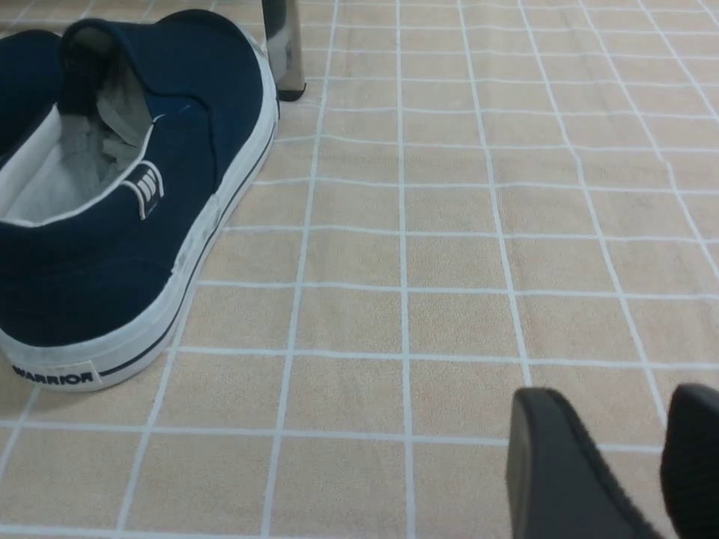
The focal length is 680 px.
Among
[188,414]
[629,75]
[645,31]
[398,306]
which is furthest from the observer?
[645,31]

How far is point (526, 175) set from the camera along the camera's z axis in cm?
36.8

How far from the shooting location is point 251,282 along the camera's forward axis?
307 mm

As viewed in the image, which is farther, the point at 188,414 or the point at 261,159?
the point at 261,159

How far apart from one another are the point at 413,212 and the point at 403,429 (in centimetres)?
13.0

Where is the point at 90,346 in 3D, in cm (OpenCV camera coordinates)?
(-9.8, 2.8, 24.5)

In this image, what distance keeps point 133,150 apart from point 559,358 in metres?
0.224

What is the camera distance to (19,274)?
0.726 feet

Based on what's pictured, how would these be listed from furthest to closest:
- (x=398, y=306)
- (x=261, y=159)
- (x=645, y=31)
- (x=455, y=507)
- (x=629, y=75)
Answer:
(x=645, y=31)
(x=629, y=75)
(x=261, y=159)
(x=398, y=306)
(x=455, y=507)

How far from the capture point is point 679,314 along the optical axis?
0.294 meters

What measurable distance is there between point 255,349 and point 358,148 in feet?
0.506

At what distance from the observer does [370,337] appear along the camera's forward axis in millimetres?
282

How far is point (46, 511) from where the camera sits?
0.225 metres

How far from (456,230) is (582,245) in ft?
0.195

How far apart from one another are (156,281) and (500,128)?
232 millimetres

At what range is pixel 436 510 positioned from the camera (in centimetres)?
22.7

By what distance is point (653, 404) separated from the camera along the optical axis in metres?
0.260

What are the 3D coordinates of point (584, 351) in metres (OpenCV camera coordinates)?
(0.091, 0.033, 0.278)

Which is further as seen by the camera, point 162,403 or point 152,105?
point 152,105

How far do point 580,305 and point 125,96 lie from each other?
23.3 cm

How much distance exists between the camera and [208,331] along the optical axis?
285mm

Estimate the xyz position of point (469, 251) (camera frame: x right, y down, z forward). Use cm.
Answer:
(5.2, -0.8, 32.3)
